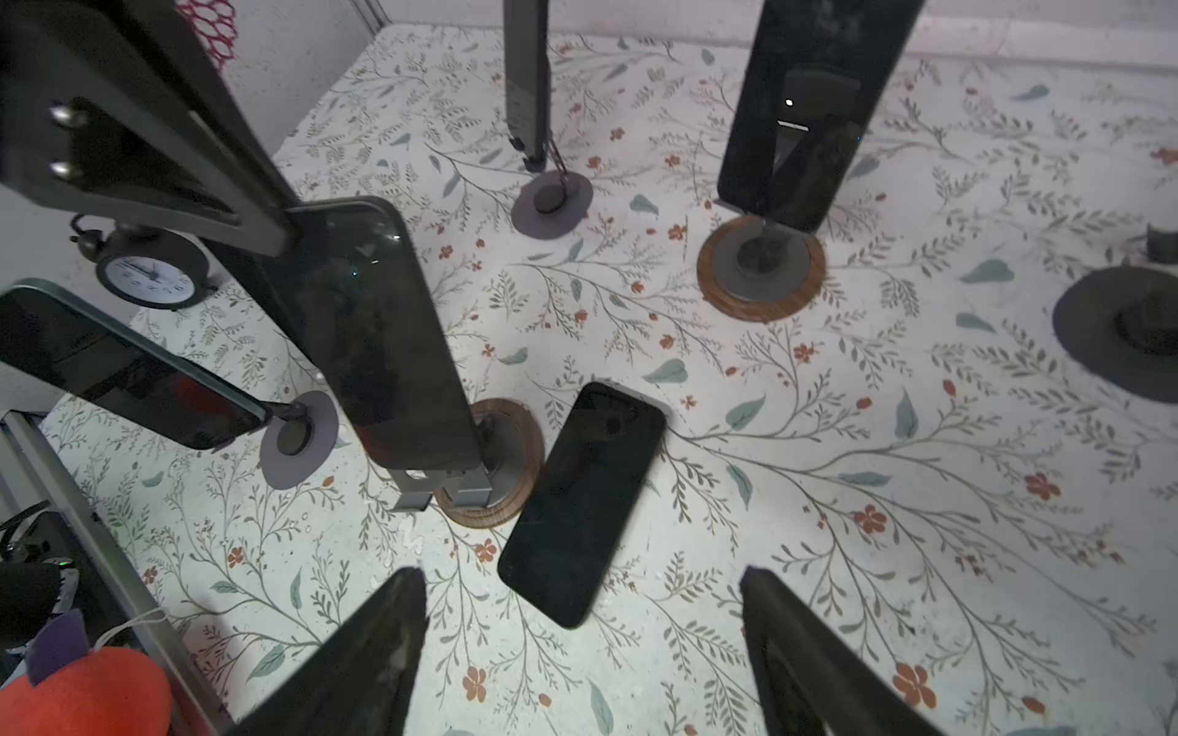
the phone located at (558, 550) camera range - 27.8 cm
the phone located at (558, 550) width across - 6.9 cm
